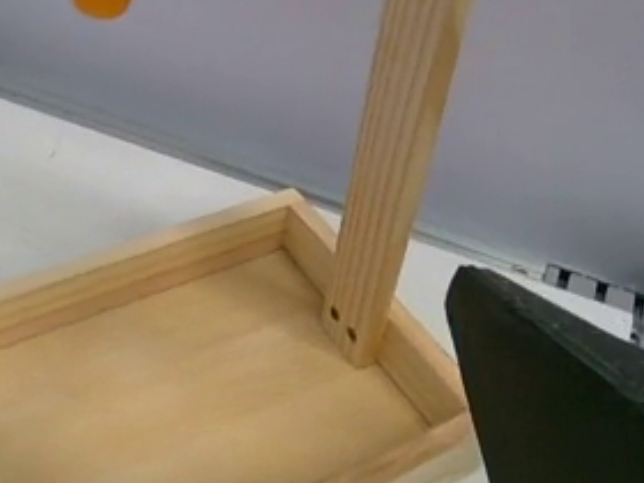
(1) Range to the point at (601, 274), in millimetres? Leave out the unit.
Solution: 774
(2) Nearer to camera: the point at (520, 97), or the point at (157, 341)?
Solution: point at (157, 341)
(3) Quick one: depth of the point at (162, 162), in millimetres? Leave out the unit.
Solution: 770
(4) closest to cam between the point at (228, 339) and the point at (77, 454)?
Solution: point at (77, 454)
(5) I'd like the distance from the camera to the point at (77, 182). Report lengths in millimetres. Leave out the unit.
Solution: 734
